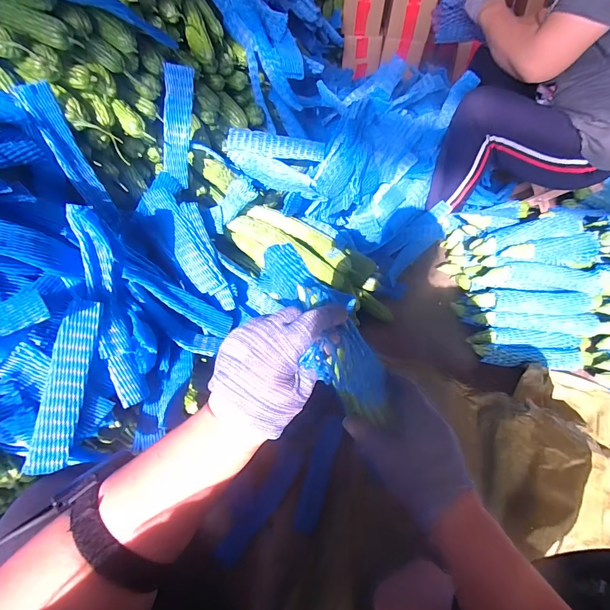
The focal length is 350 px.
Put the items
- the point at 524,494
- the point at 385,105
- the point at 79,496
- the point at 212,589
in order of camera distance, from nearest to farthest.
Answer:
the point at 79,496
the point at 212,589
the point at 524,494
the point at 385,105

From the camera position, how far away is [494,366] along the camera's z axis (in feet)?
2.971

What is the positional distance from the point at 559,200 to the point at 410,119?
2.222ft

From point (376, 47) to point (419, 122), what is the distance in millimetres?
759

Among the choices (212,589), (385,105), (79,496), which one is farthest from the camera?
(385,105)

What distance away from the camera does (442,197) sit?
3.586 feet

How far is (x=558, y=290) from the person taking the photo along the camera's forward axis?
896 millimetres

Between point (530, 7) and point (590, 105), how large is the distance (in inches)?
33.44

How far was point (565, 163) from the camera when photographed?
3.035ft

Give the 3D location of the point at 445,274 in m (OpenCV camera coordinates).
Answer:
(0.441, -0.097, 1.103)

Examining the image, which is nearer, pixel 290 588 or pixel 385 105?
pixel 290 588

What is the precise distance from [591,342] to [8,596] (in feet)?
3.959

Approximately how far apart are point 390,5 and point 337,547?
1823mm

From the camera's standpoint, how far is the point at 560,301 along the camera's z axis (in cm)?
88.9

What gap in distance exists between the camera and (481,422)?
799 mm

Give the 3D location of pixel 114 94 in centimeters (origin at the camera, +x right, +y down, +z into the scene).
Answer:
(-38.3, -42.2, 70.6)

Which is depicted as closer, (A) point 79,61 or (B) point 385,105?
(A) point 79,61

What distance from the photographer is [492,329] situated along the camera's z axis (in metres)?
0.933

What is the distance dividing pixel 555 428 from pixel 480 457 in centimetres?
16.1

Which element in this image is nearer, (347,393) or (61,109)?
(347,393)

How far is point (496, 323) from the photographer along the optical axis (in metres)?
0.928

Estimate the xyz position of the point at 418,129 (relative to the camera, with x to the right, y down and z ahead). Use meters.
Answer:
(0.325, -0.502, 1.005)

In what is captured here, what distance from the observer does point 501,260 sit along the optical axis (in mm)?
928
